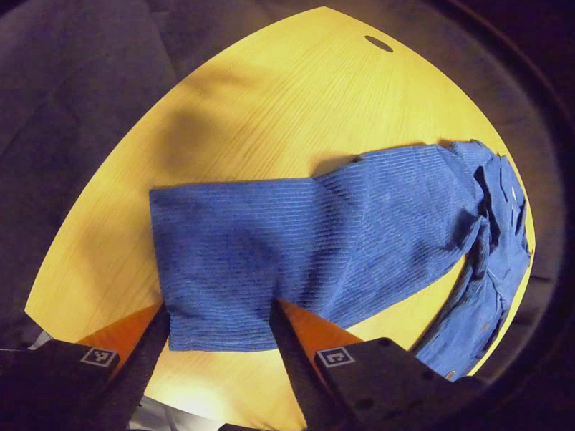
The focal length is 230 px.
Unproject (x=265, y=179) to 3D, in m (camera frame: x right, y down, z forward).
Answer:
(-0.015, -0.030, 0.164)

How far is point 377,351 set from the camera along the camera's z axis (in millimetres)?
79

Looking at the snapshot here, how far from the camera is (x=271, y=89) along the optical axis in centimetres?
17.2

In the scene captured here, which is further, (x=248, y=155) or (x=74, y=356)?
(x=248, y=155)

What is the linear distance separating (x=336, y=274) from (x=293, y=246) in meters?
0.040

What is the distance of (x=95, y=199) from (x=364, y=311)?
0.242 metres

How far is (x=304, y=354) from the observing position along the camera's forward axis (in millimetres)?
85

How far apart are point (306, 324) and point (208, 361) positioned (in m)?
0.105

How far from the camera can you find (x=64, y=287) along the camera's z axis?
0.105m

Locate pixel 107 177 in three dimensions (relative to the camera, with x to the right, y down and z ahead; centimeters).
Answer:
(-12.6, -3.4, 12.4)

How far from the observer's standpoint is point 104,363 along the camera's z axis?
0.152 ft

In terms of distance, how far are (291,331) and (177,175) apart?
134 millimetres

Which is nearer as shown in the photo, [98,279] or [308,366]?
[308,366]

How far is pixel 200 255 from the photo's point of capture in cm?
14.5

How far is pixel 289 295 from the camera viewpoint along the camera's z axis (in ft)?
0.531

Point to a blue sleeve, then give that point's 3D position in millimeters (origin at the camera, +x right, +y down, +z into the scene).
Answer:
(293, 250), at (5, 29, 166)

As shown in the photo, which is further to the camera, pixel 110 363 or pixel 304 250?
pixel 304 250

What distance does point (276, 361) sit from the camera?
16.6 cm
